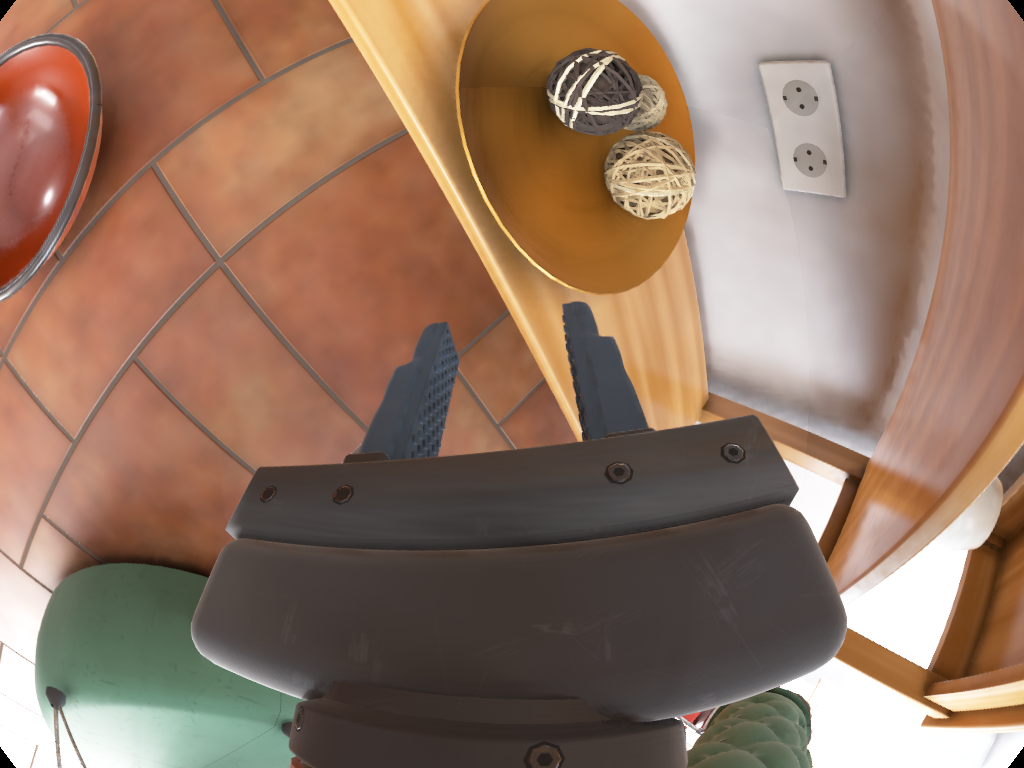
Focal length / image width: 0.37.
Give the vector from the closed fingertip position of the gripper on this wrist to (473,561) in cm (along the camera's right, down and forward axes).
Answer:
(-0.4, 4.6, -10.1)

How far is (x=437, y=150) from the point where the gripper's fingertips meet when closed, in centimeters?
17.4

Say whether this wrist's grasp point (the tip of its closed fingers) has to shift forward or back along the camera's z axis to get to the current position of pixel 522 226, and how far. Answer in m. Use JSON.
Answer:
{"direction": "forward", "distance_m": 0.118}

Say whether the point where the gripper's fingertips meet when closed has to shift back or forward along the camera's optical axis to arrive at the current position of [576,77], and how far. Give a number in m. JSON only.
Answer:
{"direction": "forward", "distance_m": 0.059}

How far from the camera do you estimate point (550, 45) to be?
234mm

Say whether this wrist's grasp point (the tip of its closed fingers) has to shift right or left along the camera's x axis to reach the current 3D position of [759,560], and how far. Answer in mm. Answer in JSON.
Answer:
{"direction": "right", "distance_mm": 35}

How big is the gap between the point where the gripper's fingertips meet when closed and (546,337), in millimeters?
202

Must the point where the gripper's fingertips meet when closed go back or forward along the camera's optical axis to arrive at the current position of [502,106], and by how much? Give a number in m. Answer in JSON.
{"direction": "forward", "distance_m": 0.084}

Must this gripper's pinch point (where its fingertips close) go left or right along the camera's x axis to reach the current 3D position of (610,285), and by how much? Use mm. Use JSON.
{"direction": "right", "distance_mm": 89}

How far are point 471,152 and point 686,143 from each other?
28.4cm

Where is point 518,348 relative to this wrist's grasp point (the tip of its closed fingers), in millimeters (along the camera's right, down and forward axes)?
(12, -35, 442)

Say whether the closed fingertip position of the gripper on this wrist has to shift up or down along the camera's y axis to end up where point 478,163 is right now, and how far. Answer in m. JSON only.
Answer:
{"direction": "up", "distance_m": 0.123}

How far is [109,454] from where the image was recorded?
0.260m

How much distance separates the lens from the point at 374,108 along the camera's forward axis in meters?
0.344

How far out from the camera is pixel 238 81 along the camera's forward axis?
0.237 m

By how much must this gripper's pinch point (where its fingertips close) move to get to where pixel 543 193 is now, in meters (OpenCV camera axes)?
(0.028, -0.139, 0.138)

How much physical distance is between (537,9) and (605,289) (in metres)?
0.259

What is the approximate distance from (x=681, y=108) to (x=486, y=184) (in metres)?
0.281

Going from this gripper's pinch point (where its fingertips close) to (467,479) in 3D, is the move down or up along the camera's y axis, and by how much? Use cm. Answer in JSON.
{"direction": "down", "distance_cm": 3.7}

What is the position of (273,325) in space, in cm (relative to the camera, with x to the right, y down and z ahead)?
(-27.0, -6.6, 36.7)
